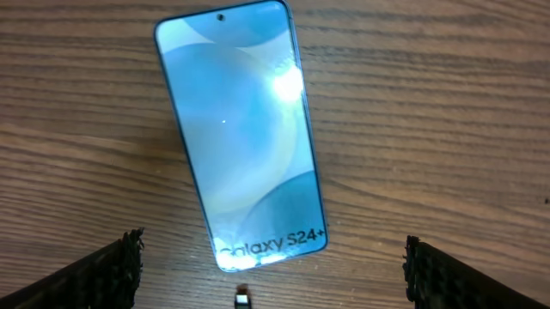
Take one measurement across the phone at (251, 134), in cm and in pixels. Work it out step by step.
Physical span ≈ 7.4 cm
Opposite edges: (186, 147), (309, 123)
Apparent span = √((309 - 186)² + (147 - 123)²) = 125 px
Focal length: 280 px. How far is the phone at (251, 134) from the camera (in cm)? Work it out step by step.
Distance = focal length · physical span / apparent span = 280 · 7.4 / 125 = 16.6 cm
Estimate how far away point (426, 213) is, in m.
0.199
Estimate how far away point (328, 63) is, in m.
0.169
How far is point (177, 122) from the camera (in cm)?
16.1
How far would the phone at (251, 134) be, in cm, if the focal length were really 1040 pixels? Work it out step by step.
Distance = focal length · physical span / apparent span = 1040 · 7.4 / 125 = 61.6 cm
